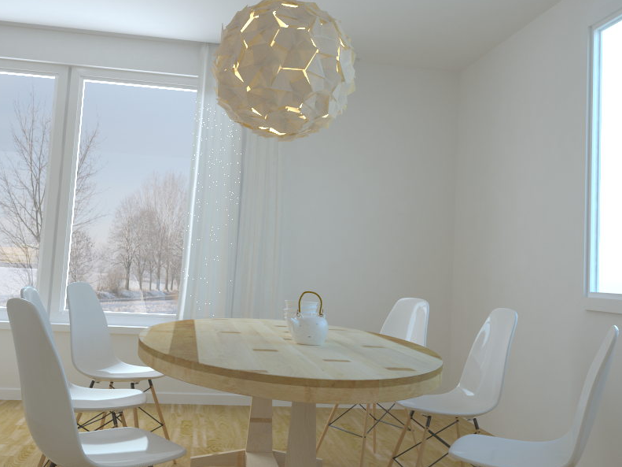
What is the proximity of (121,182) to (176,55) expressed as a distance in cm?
106

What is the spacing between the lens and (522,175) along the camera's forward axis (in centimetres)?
449

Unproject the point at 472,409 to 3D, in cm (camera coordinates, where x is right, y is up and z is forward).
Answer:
(70, -76, 307)

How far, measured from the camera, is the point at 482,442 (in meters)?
2.43

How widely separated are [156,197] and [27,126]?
1.09m

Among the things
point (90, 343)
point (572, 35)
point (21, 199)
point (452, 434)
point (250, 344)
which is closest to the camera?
point (250, 344)

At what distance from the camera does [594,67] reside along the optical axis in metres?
3.69

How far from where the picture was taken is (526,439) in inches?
168

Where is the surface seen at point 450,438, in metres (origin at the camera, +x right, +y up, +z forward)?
(0.90, -1.32, 4.56)

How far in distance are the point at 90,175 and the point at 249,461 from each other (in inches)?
108

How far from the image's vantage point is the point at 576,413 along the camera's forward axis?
2393mm

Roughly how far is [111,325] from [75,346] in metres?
1.78

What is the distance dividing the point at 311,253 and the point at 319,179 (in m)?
0.58

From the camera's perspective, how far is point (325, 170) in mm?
5434

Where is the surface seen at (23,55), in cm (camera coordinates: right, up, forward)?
(-213, 131, 508)

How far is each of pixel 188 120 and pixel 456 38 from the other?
2097mm

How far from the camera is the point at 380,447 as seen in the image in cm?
420

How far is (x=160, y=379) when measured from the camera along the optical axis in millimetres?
5151

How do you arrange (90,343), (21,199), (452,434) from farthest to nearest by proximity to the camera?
1. (21,199)
2. (452,434)
3. (90,343)

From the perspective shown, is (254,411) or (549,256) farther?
(549,256)

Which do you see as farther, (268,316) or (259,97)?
(268,316)

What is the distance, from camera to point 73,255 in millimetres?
5169

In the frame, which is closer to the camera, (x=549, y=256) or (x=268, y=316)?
(x=549, y=256)
